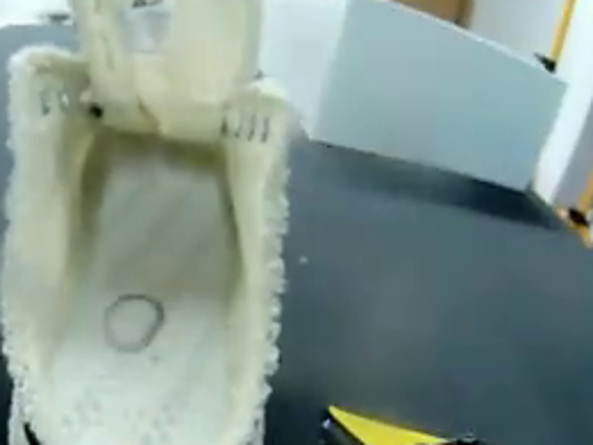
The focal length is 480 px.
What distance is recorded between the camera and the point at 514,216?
1.459ft

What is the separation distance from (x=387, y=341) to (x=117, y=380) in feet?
0.438

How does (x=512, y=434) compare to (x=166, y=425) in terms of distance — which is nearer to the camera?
(x=166, y=425)

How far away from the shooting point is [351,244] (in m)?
0.296

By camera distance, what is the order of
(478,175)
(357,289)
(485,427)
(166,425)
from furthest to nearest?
(478,175) > (357,289) > (485,427) > (166,425)

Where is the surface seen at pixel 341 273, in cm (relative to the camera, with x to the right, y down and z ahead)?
(2.6, 2.7, 26.6)

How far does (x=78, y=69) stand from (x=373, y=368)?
6.97 inches

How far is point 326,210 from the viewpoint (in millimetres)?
324

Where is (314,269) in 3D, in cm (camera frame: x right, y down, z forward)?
(1.0, 2.5, 26.1)

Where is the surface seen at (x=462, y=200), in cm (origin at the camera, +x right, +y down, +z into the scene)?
(15.5, -2.1, 42.7)

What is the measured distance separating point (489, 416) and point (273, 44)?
0.489 metres

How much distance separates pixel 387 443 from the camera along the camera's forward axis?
0.289 ft

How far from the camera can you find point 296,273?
252 mm

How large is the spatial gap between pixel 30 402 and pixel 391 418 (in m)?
0.145

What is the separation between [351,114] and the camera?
43.2 cm

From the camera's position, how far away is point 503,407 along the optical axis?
21.3cm

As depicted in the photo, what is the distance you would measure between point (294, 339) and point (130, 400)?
0.285 feet

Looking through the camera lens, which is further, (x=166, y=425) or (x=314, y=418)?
(x=314, y=418)

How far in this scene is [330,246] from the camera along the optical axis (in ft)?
0.941

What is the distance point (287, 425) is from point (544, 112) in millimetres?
470

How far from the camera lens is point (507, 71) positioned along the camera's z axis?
1.456ft

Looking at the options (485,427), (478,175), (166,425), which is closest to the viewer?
(166,425)

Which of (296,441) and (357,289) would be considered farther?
(357,289)
